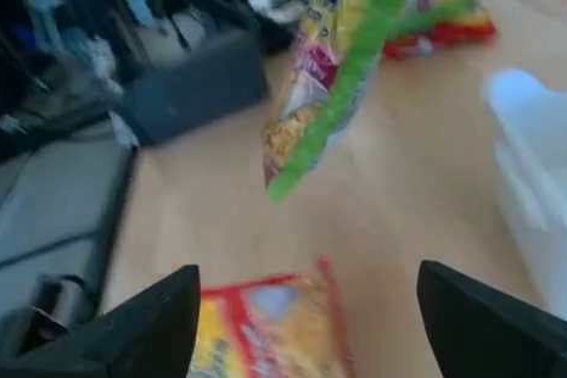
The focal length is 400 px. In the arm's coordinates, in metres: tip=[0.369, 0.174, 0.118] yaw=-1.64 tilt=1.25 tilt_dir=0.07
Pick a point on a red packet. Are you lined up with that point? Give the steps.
Red packet: at (263, 365)
Spot straight below the gripper: below the picture
Gap right in the picture: about -0.052 m
Gap up in the picture: about 0.035 m
Picture right, in the arm's axes = (cos(yaw), sin(yaw)) = (cos(-1.64), sin(-1.64)) = (-0.069, -0.998)
Picture up, in the arm's axes = (-sin(yaw), cos(yaw)) = (0.998, -0.069)
Move = gap right * picture right + gap up * picture up = -0.052 * (-0.069, -0.998) + 0.035 * (0.998, -0.069) = (0.039, 0.049) m
Goal = tip + move = (0.369, 0.174) + (0.039, 0.049) = (0.408, 0.223) m
Length of the move = sqrt(0.039^2 + 0.049^2) = 0.063 m
Lined up (within 0.02 m)? 0.063 >= 0.02, so no
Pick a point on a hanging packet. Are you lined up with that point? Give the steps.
Hanging packet: at (330, 84)
Spot straight below the gripper: below the picture
Gap right in the picture: about 0.021 m
Gap up in the picture: about 0.141 m
Picture right, in the arm's axes = (cos(yaw), sin(yaw)) = (cos(-1.64), sin(-1.64)) = (-0.069, -0.998)
Picture up, in the arm's axes = (-sin(yaw), cos(yaw)) = (0.998, -0.069)
Move = gap right * picture right + gap up * picture up = 0.021 * (-0.069, -0.998) + 0.141 * (0.998, -0.069) = (0.139, -0.031) m
Goal = tip + move = (0.369, 0.174) + (0.139, -0.031) = (0.508, 0.143) m
Length of the move = sqrt(0.139^2 + (-0.031)^2) = 0.142 m
Lined up (within 0.02 m)? 0.142 >= 0.02, so no
